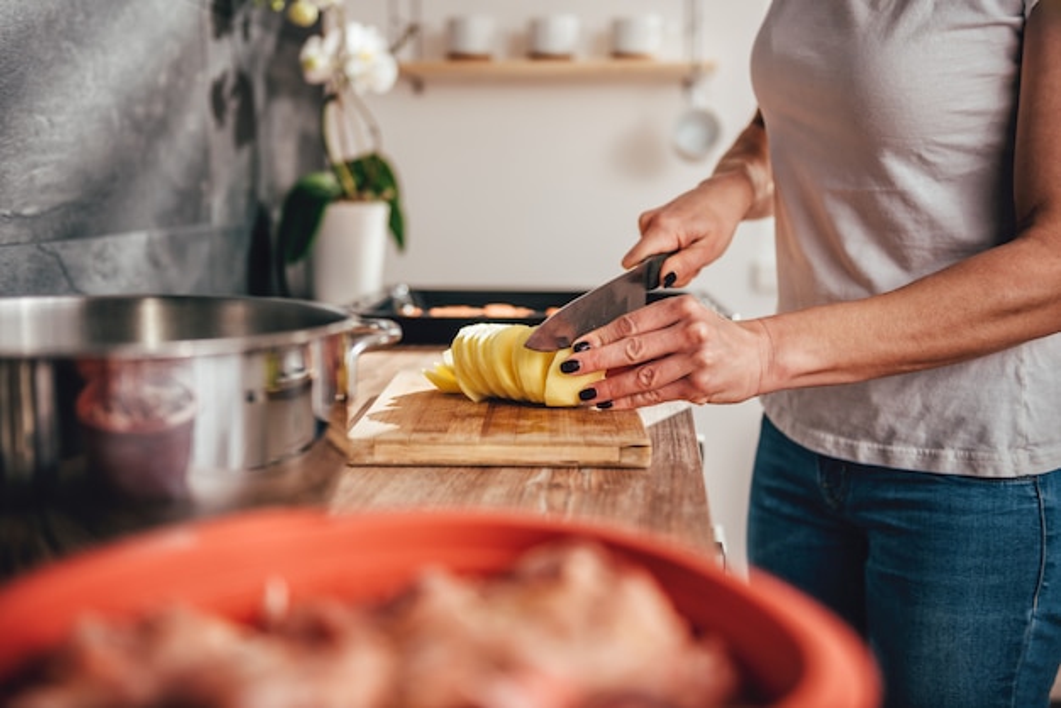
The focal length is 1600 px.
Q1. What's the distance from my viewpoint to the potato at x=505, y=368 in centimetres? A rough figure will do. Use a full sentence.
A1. The z-distance from the camera to the potato at x=505, y=368 is 133cm.

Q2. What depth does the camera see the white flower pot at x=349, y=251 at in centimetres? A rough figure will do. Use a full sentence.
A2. The camera is separated from the white flower pot at x=349, y=251 by 216cm.

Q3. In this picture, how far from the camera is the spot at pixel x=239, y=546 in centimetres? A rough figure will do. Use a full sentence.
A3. The spot at pixel x=239, y=546 sits 80cm from the camera.

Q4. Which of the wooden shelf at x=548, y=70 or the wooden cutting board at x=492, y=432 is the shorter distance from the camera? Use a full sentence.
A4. For the wooden shelf at x=548, y=70 versus the wooden cutting board at x=492, y=432, closer to the camera is the wooden cutting board.

